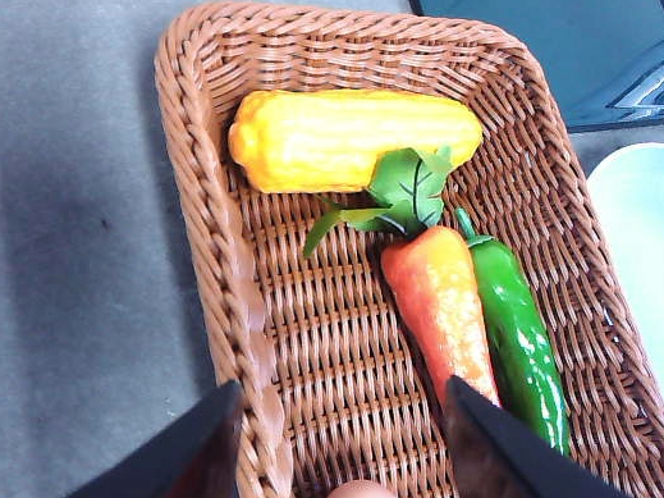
Give the depth of the spot at pixel (531, 205) relative to the camera. 299mm
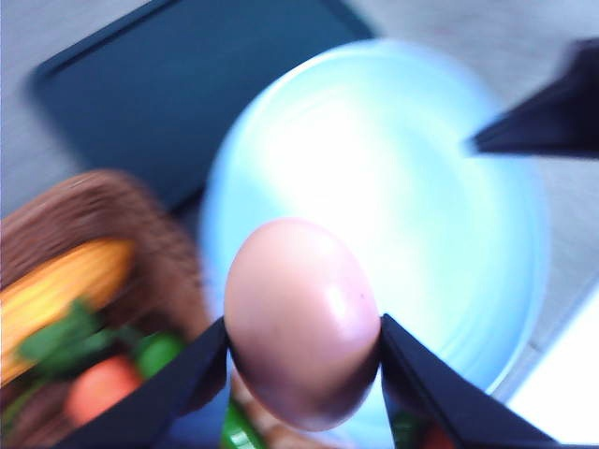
Give the depth of the spot at pixel (310, 391) relative to the camera. 101mm
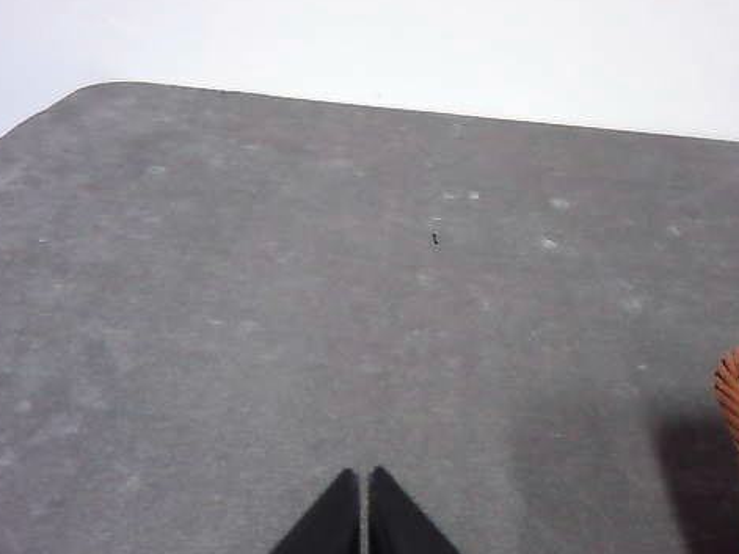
Give the depth of the spot at pixel (347, 446) relative to the camera. 304mm
